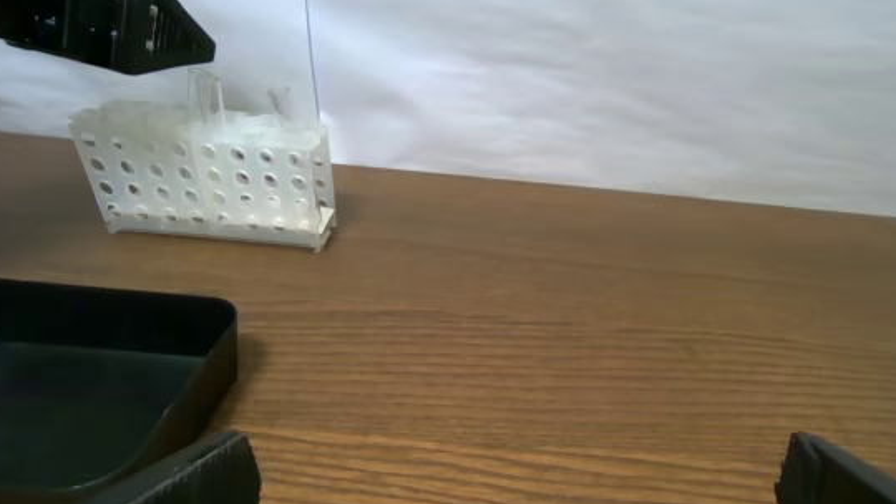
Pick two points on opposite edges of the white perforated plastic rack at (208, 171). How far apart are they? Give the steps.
Real size ≈ 13.0 cm
Edge pixels: (197, 235), (212, 75)
Apparent size = √((212 − 197)² + (235 − 75)²) = 161 px
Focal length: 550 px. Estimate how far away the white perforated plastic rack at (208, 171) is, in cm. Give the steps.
Distance = focal length × real size / apparent size = 550 × 13.0 / 161 = 44.4 cm
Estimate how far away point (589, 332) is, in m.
0.407
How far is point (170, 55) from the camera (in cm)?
36.3
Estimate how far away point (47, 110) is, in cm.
58.3
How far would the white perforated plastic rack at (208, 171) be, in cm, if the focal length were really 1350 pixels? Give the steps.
Distance = focal length × real size / apparent size = 1350 × 13.0 / 161 = 109.0 cm
